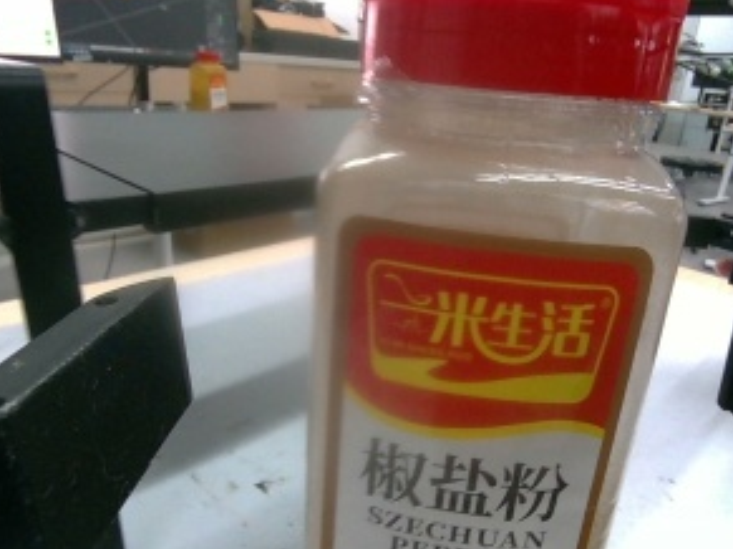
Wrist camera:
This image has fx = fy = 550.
Input: Does the spot at pixel (177,401) appear deeper in the image than the spot at pixel (66,248)? Yes or no?
Output: no
Input: Would you say the spot at pixel (530,205) is behind the spot at pixel (283,91), depth-wise, from the camera's view? Yes or no?
Output: no
Input: For this image, determine the depth of the spot at pixel (411,23). (in cm) Roughly is fine.
Output: 9
Input: quick q: the spot at pixel (502,3) under 20 cm from the cam? Yes or no?
Output: yes
Input: Find the depth of the spot at pixel (477,469). (in cm) Roughly is fine.
Output: 10
Input: How long would a straight line from the spot at pixel (411,23) to the spot at pixel (177,401) be? (in cm) Roughly is fine.
Output: 7
